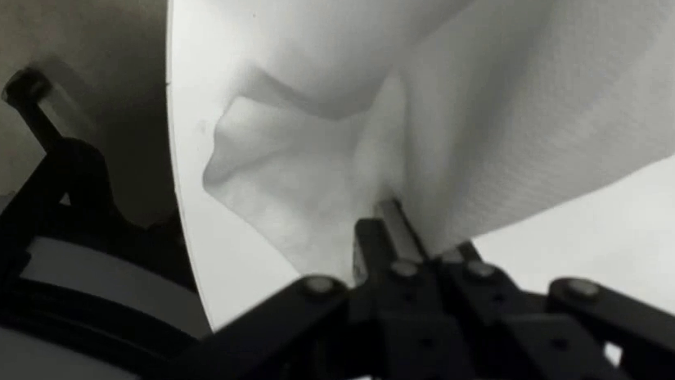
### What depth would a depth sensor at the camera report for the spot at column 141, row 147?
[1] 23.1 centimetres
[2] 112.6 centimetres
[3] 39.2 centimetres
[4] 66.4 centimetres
2

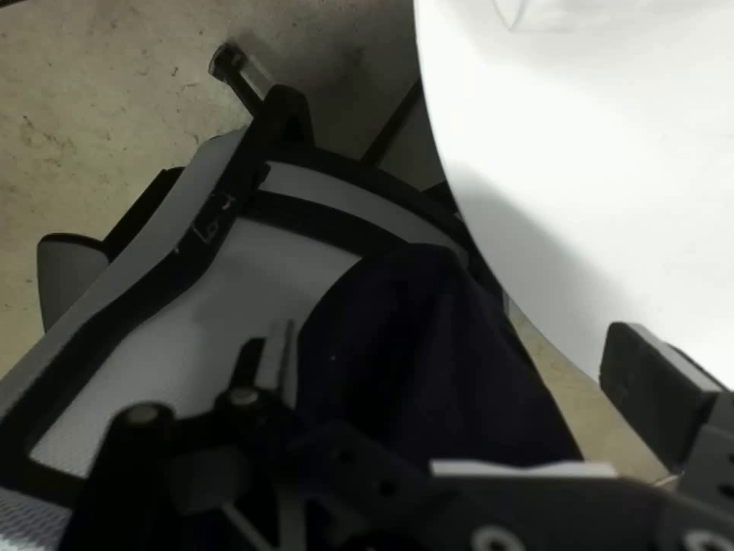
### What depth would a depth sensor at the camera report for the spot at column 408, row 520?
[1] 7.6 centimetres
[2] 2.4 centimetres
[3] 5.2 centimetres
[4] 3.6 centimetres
1

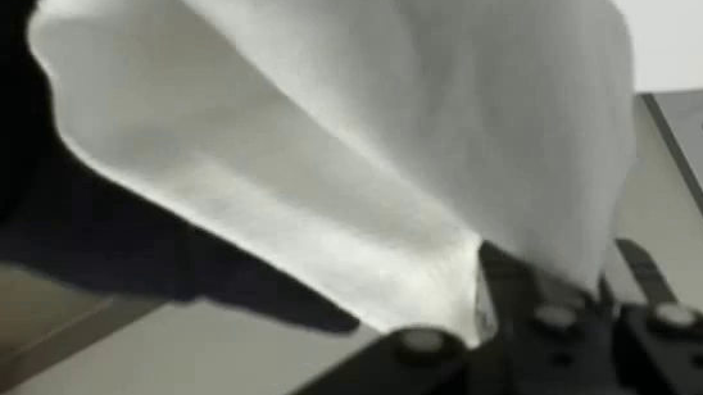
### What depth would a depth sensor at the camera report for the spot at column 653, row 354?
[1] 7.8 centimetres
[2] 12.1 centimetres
2

